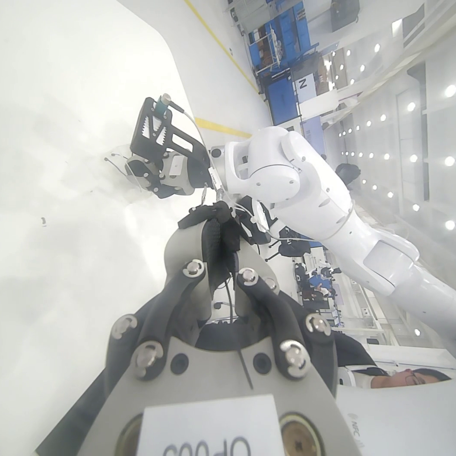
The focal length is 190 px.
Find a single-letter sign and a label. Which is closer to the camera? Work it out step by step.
Single-letter sign: at (302, 83), depth ≈ 497.1 cm
Label: at (210, 425), depth ≈ 4.9 cm
Comparison: 4.9 < 497.1
Answer: label
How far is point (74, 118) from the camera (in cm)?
29.3
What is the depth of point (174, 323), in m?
0.075
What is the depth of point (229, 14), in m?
3.934
